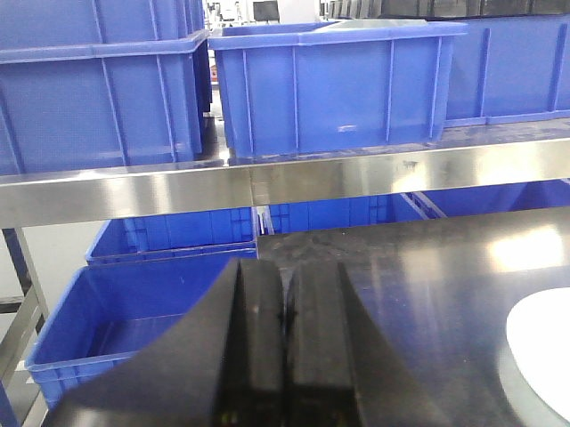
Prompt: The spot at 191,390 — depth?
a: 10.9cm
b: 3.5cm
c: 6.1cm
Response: c

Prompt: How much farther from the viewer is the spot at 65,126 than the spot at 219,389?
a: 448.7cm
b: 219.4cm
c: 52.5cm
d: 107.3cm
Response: c

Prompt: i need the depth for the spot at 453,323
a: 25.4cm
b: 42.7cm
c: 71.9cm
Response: b

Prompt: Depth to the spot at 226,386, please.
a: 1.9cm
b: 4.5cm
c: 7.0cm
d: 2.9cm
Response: c

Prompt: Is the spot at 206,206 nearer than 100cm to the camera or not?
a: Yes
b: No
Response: a

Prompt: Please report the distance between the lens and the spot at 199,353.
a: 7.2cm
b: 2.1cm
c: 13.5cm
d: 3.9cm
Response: a

